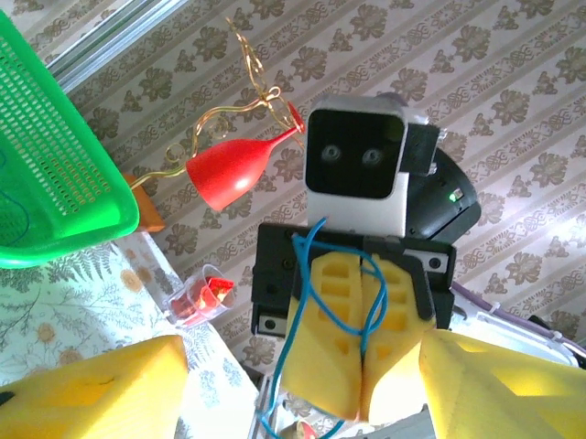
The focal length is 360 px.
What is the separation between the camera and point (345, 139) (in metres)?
0.15

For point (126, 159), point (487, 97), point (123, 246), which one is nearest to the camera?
point (123, 246)

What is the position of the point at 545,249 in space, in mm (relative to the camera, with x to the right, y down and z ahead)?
(489, 57, 693)

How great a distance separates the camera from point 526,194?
2.244ft

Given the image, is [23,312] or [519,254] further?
[519,254]

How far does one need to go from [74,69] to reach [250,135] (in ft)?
1.19

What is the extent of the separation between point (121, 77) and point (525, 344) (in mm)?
783

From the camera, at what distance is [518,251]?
27.43 inches

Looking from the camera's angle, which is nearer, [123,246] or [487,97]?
[123,246]

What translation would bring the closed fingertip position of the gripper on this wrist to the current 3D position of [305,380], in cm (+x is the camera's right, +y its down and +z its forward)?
(0.1, 1.8, 2.2)

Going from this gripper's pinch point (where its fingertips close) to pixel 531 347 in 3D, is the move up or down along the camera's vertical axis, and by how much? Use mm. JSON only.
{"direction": "down", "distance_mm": 84}

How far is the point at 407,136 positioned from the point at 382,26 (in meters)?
0.62

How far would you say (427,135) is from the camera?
156mm

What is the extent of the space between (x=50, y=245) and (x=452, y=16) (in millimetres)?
734

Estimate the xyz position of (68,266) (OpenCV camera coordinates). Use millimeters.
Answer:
(-282, 58, 437)

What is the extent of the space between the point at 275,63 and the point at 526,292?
26.33 inches

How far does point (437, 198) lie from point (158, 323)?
453mm

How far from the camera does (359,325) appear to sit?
11.9 cm

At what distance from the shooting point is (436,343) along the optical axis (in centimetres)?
8.2

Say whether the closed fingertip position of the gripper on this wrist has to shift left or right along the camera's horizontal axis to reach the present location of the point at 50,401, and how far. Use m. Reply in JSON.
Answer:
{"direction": "left", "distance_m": 0.046}

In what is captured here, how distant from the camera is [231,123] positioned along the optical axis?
69.5 centimetres

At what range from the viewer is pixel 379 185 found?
16.2cm

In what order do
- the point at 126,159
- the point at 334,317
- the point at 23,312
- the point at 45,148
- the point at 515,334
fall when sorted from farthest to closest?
the point at 126,159
the point at 45,148
the point at 23,312
the point at 515,334
the point at 334,317

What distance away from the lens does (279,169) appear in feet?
2.29

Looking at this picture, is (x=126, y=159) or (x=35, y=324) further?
(x=126, y=159)

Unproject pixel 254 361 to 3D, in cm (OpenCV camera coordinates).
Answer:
(-8.8, 29.5, 74.1)

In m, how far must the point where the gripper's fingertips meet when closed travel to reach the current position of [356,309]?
0.04
